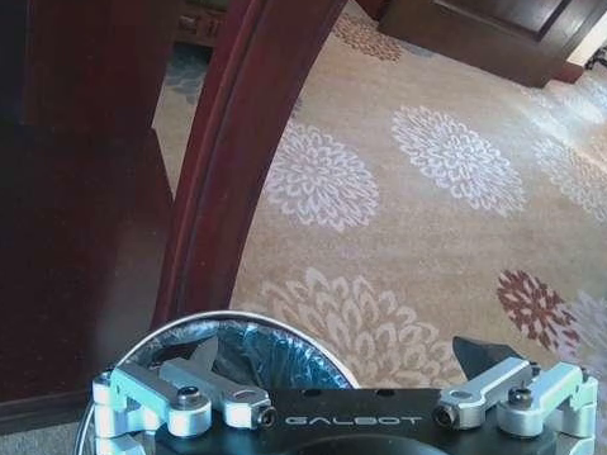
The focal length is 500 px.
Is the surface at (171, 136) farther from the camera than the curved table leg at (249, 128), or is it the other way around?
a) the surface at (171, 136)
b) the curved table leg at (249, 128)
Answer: a) the surface at (171, 136)
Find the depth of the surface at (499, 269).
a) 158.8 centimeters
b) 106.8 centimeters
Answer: b) 106.8 centimeters
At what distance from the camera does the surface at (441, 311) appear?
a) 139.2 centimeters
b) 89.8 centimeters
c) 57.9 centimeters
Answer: b) 89.8 centimeters
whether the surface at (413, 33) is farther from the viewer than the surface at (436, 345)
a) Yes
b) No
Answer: a) Yes
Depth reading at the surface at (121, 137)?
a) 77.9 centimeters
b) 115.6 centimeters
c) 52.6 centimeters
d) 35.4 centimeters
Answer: a) 77.9 centimeters
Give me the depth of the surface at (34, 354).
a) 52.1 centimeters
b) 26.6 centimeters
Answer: a) 52.1 centimeters
